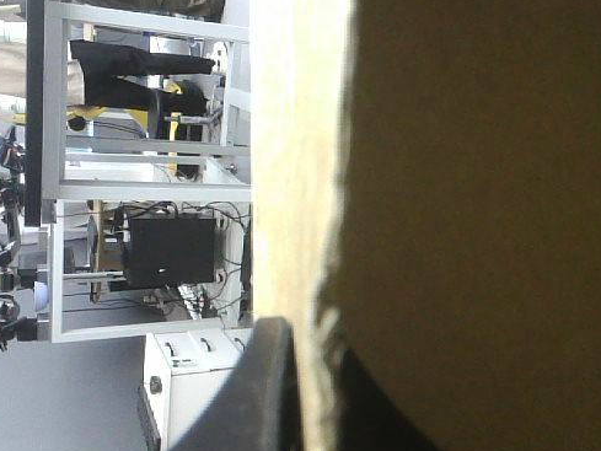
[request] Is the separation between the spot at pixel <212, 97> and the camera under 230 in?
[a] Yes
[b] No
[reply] [a]
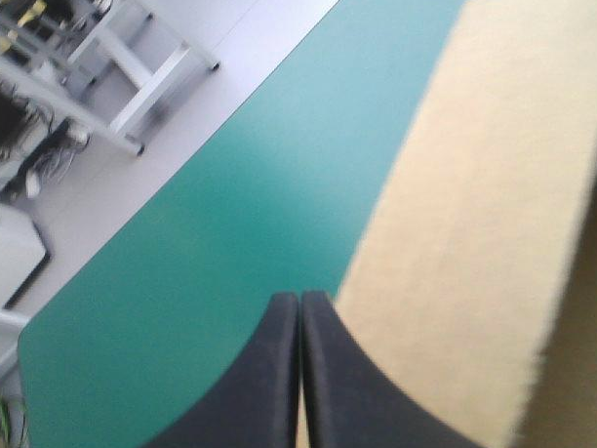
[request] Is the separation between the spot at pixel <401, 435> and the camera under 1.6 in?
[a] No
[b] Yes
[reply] [a]
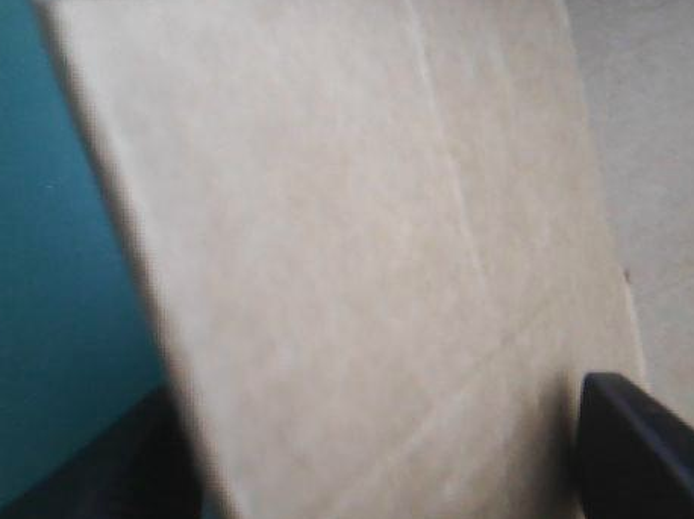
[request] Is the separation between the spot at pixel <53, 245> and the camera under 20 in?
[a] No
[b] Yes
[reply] [b]
